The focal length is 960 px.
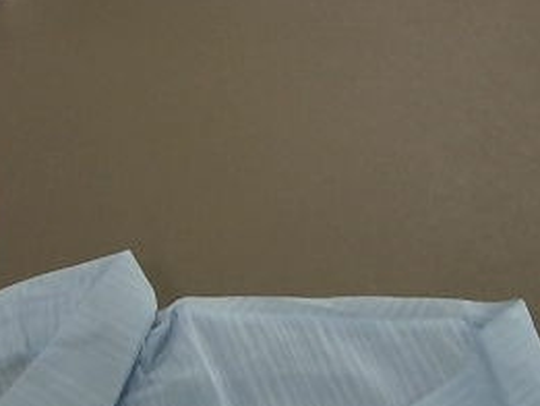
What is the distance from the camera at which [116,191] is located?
1.794 feet

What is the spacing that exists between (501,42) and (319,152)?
0.12 m

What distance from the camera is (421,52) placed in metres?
0.55

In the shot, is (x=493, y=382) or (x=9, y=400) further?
(x=9, y=400)

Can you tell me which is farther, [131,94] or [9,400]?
[131,94]

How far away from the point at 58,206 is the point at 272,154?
12.4cm

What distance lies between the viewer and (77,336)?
502 millimetres

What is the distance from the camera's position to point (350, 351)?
0.46m

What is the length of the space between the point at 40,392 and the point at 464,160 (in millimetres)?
248

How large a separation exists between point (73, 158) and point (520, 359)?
28.1cm

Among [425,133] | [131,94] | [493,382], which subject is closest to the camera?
[493,382]

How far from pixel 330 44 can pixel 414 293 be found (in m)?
0.17

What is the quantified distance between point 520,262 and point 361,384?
0.10 metres

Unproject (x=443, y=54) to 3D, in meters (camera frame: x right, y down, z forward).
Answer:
(0.101, -0.086, 0.546)

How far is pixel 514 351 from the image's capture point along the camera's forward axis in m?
0.43

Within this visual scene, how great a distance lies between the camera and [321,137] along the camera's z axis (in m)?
0.54

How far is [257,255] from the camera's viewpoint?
19.86 inches

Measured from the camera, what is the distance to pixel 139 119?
0.57m

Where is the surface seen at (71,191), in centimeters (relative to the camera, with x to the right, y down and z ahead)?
(-11.2, -0.7, 55.4)

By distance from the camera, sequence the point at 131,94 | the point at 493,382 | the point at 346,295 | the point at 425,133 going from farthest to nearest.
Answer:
the point at 131,94 > the point at 425,133 > the point at 346,295 > the point at 493,382

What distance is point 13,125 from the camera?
0.59 metres

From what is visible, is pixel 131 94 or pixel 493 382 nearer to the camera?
pixel 493 382

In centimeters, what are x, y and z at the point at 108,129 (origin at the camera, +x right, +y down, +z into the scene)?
(-9.4, -4.3, 57.1)
